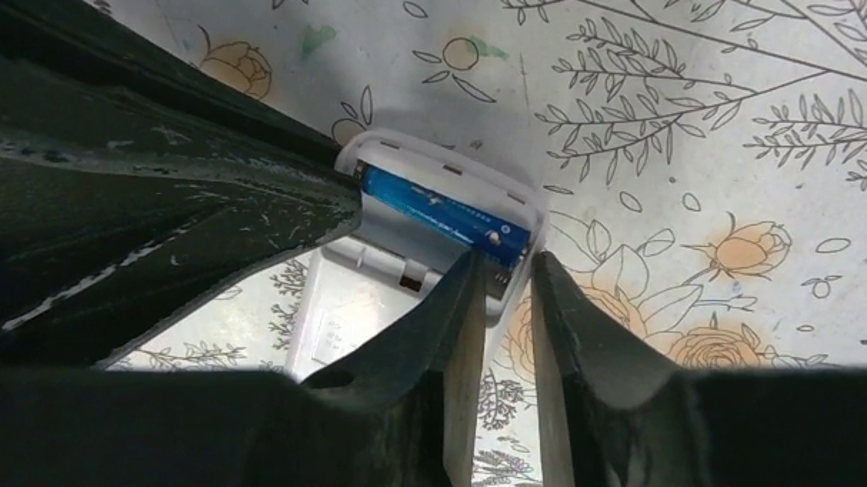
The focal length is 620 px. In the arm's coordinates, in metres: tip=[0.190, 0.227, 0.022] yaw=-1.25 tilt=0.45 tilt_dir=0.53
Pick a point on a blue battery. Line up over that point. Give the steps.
Blue battery: pixel (452, 217)
Where the gripper would land: (506, 265)
Error right in the picture ≈ -0.013 m
Error up in the picture ≈ 0.012 m
Picture right, in the arm's axes = (cos(yaw), sin(yaw)) = (cos(-1.25), sin(-1.25)) = (0.315, -0.949)
Picture up, in the arm's axes = (-sin(yaw), cos(yaw)) = (0.949, 0.315)
Move = error right × picture right + error up × picture up = -0.013 × (0.315, -0.949) + 0.012 × (0.949, 0.315) = (0.007, 0.016) m
New position = tip + move = (0.190, 0.227) + (0.007, 0.016) = (0.197, 0.243) m
Length of the move = √(0.007² + 0.016²) = 0.017 m
Lined up before the move (within 0.02 m)? 0.017 < 0.02, so yes
